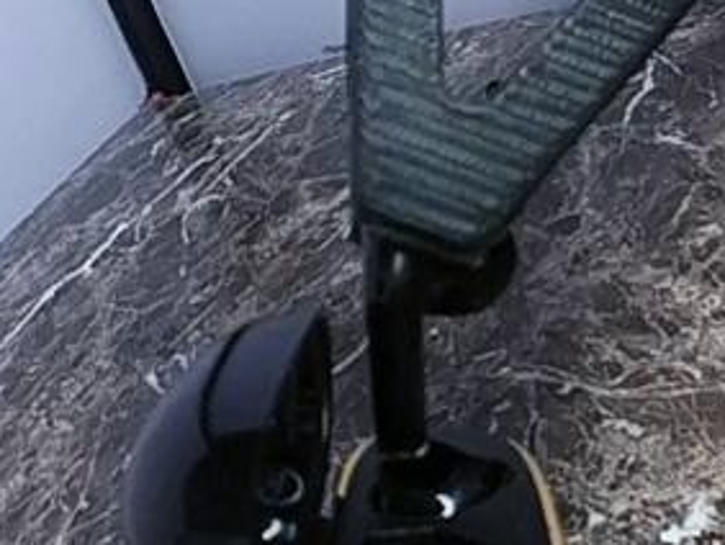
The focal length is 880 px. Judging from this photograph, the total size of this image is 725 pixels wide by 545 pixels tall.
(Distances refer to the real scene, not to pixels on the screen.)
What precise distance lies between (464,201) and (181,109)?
0.696m

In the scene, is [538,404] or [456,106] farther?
[538,404]

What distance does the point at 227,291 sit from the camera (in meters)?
0.452

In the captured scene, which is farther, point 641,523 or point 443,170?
point 641,523

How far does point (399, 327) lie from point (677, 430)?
0.199 m

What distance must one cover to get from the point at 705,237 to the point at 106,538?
0.265 metres

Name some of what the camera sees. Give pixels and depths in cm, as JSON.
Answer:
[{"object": "lid", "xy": [232, 479], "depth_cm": 6.9}]

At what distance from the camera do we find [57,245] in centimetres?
60.2

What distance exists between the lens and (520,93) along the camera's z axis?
0.091m

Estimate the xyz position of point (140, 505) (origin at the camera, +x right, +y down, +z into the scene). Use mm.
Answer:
(-18, 19, 67)

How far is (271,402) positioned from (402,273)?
22mm

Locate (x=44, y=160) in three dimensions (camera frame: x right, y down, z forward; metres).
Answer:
(-0.282, -0.095, 0.746)

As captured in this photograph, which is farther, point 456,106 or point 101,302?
point 101,302

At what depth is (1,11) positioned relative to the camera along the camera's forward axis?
706 millimetres

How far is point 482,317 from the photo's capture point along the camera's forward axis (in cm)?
35.2

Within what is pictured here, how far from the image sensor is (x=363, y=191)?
3.63 inches

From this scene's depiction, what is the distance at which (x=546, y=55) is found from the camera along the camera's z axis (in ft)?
0.298

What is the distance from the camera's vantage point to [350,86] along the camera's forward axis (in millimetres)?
95
